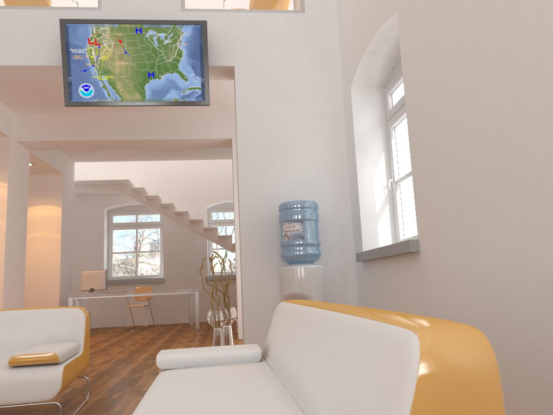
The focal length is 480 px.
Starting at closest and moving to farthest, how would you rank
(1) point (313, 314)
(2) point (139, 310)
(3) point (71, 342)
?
(1) point (313, 314)
(3) point (71, 342)
(2) point (139, 310)

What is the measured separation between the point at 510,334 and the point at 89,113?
259 inches

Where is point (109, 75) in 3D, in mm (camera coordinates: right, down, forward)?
(-1618, -1283, 4652)

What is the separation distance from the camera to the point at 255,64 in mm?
4968

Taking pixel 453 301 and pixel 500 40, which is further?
pixel 453 301

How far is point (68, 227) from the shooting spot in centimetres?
923

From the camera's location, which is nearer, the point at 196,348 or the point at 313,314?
the point at 313,314

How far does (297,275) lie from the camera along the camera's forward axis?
420cm

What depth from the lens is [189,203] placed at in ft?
36.3

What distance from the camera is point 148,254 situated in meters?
12.8

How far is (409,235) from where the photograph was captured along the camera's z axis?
4516 mm

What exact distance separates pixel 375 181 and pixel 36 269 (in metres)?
6.83

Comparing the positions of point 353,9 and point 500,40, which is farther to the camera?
point 353,9

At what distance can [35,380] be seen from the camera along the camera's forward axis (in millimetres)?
2660

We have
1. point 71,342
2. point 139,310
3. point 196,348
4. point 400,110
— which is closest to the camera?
point 196,348

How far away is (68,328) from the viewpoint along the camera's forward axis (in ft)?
10.8

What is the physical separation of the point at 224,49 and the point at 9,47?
6.95 ft

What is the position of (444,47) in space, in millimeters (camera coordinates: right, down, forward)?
(952, -906, 2719)

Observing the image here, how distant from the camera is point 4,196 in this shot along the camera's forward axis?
667cm

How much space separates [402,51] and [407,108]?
0.42 m

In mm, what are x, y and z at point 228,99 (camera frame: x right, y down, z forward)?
(-683, -1548, 6845)

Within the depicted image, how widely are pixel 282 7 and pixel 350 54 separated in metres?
1.04

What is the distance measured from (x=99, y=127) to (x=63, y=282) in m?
3.36
